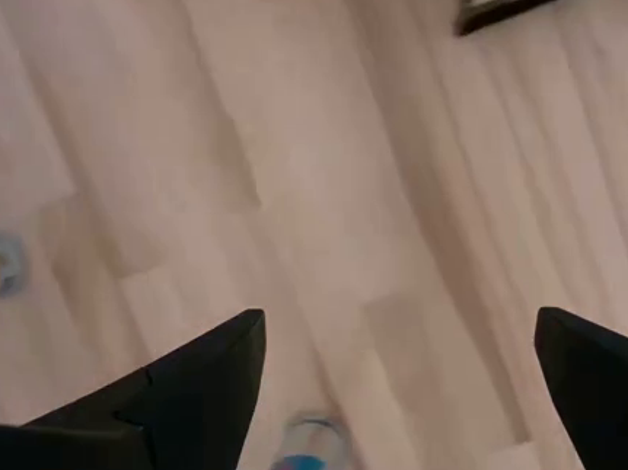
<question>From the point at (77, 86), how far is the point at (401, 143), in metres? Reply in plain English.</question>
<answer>Roughly 0.261 m in a straight line.</answer>
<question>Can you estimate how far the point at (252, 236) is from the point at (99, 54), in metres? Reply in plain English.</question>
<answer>Looks like 0.187 m.</answer>
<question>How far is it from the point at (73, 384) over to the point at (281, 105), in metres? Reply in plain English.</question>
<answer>They're about 0.296 m apart.</answer>
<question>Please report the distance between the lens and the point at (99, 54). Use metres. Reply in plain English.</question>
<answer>Depth: 0.390 m.</answer>
